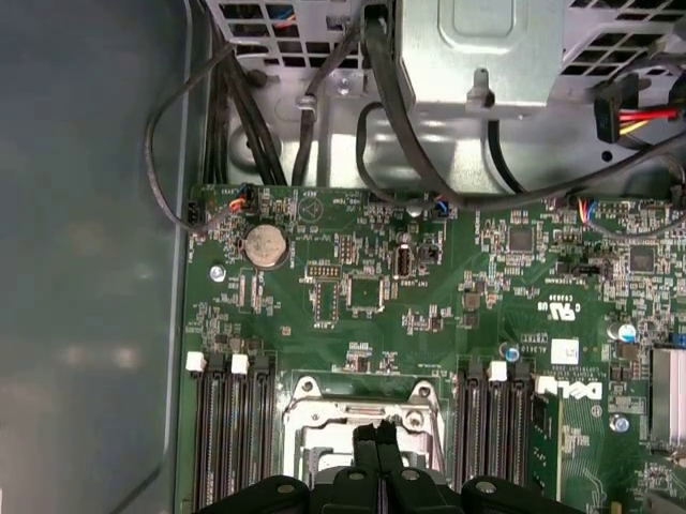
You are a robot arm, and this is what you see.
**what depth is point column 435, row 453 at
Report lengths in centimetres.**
19.8 cm from the camera.

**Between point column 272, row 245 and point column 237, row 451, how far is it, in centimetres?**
10.0 cm

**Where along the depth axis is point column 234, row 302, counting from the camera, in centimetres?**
Looks like 20.7 cm.

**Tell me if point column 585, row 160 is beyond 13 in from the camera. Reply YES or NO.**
NO

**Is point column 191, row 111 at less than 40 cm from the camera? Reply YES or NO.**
YES

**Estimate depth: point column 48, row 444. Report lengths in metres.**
Roughly 0.121 m.

